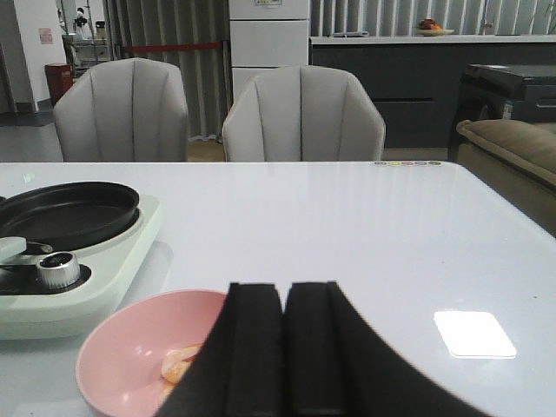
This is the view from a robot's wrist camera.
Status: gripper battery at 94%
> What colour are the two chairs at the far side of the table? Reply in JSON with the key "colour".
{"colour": "grey"}
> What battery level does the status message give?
The gripper battery is at 94%.
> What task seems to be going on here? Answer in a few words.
Moving food between bowl and pan
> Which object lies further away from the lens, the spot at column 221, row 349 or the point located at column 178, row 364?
point located at column 178, row 364
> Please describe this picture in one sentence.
A dark gripper reaches over a white table holding a pink bowl with something inside and a portable stove with a black pan, with two grey chairs and a kitchen area behind.
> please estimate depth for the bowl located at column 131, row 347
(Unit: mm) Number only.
344
